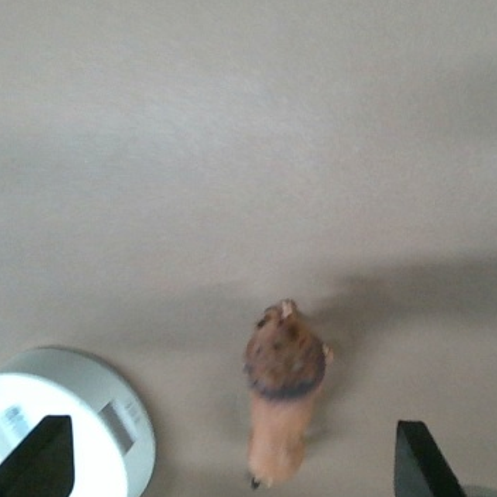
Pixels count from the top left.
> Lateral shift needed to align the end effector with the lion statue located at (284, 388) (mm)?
right 16mm
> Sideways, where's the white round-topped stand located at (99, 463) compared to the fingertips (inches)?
left 3.2in
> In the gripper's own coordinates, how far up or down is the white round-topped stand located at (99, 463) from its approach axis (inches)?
down 2.6in
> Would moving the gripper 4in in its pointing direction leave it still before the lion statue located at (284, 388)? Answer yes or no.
no
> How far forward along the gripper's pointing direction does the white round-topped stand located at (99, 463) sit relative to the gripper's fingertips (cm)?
roughly 12.1cm
